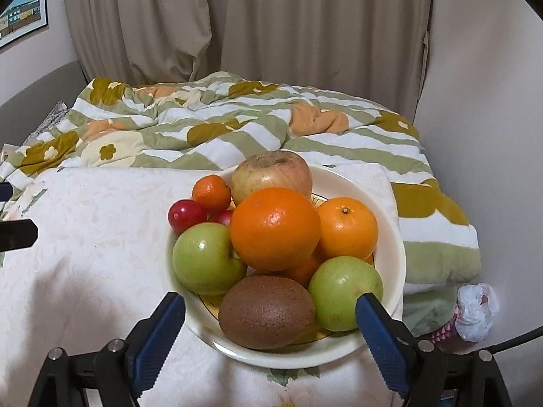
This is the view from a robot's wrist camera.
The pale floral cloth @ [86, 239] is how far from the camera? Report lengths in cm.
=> The distance from the camera to the pale floral cloth @ [86, 239] is 22.1 cm.
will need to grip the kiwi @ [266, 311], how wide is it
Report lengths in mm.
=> The width across the kiwi @ [266, 311] works out to 59 mm.
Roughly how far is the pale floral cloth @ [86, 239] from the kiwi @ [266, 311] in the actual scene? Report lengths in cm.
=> The vector from the pale floral cloth @ [86, 239] to the kiwi @ [266, 311] has a length of 23.7 cm.
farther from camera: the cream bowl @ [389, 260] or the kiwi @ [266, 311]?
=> Between the cream bowl @ [389, 260] and the kiwi @ [266, 311], the more distant from the lens is the cream bowl.
